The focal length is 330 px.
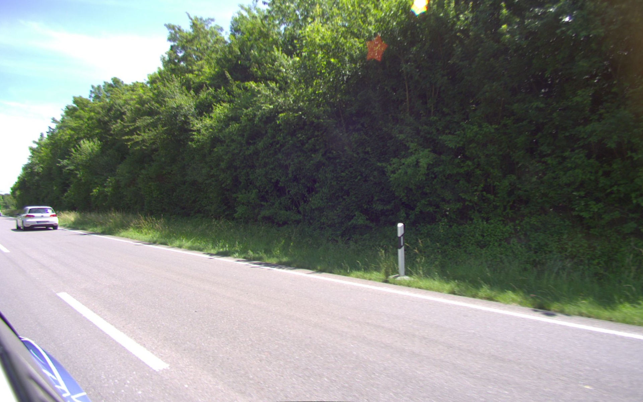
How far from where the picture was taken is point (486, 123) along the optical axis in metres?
9.33

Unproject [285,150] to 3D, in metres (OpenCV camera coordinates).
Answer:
(-1.56, -2.37, 16.62)

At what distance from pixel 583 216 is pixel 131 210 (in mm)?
30592

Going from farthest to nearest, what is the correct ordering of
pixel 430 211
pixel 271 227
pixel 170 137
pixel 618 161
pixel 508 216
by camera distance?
pixel 170 137 → pixel 271 227 → pixel 430 211 → pixel 508 216 → pixel 618 161

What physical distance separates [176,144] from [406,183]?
53.8 ft

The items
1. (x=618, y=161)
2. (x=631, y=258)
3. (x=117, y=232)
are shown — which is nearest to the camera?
(x=631, y=258)

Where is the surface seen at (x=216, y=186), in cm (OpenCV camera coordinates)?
(-550, -73, 1830)

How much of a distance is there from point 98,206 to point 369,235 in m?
34.4

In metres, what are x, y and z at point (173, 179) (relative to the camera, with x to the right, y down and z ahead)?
(-9.25, -1.29, 21.67)

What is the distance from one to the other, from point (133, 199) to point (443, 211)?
79.8 feet

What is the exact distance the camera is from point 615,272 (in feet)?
22.7

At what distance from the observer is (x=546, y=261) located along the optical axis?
7.87 m

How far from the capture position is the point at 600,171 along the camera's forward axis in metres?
8.38

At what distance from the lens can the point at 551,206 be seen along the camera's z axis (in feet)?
27.9

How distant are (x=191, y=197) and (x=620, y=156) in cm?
1995

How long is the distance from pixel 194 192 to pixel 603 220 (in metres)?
19.3

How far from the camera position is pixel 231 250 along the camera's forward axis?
11242 millimetres

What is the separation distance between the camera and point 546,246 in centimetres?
810

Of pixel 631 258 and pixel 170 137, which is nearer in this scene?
pixel 631 258

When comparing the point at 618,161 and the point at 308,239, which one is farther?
the point at 308,239

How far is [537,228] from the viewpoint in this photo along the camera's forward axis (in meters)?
8.78

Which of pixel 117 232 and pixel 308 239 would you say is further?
pixel 117 232

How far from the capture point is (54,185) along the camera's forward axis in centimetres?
5307
